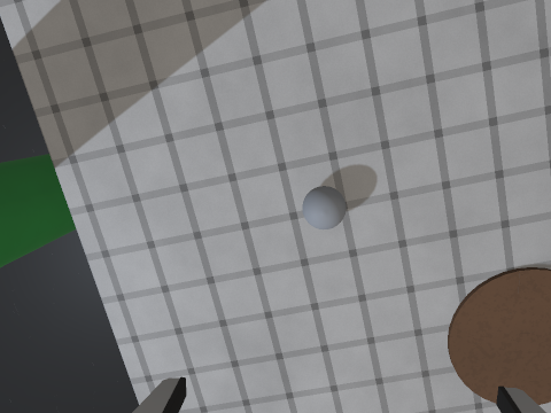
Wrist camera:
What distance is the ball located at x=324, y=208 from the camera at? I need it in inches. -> around 9.5 inches
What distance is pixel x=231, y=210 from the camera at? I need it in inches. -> around 10.8 inches
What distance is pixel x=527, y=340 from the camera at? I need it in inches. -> around 10.6 inches
